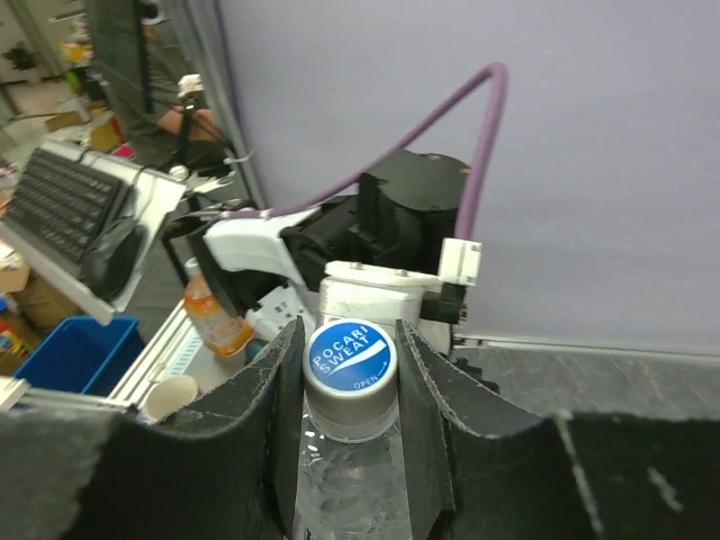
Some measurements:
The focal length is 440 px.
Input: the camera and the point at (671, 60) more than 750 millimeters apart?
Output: No.
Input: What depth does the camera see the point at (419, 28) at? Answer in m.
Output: 0.539
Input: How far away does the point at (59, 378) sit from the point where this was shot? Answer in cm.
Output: 152.3
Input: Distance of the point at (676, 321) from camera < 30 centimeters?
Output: No.
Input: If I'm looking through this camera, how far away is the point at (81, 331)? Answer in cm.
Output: 161.1
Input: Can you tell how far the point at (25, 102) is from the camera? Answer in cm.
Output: 429.1
